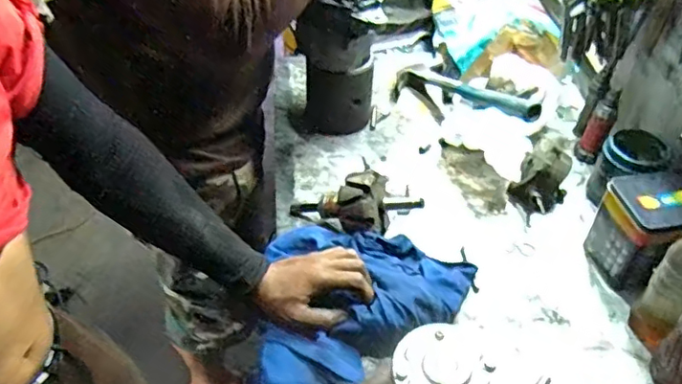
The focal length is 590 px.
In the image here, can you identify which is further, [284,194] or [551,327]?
[284,194]

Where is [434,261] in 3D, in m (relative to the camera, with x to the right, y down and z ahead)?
(0.129, 0.096, 0.800)

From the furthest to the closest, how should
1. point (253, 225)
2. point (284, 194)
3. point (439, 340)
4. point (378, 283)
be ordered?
point (253, 225) → point (284, 194) → point (378, 283) → point (439, 340)

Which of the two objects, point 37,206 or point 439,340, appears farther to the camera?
point 37,206

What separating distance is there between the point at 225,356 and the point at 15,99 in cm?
106.4

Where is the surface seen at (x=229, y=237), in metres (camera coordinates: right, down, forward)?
(-0.133, 0.054, 0.703)

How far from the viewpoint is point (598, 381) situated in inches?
26.95

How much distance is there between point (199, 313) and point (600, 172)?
2.716 feet

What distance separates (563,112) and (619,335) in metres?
0.492

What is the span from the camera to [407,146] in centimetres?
100.5

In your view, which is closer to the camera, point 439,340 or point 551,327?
point 439,340

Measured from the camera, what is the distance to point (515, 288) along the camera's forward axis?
2.579 ft

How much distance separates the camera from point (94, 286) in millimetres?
1766

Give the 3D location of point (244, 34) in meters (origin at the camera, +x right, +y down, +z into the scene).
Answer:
(-0.113, -0.184, 0.707)

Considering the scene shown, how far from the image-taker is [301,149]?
99.1cm

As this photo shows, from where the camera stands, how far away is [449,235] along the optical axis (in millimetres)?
855

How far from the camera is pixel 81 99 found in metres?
0.594

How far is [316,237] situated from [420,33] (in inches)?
28.26

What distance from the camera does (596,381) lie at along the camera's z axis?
0.685 meters

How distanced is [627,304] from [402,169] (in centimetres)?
39.2

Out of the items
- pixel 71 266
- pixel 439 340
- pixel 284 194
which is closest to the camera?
pixel 439 340

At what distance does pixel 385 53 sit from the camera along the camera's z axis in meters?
1.241

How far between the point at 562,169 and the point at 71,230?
1.585 metres
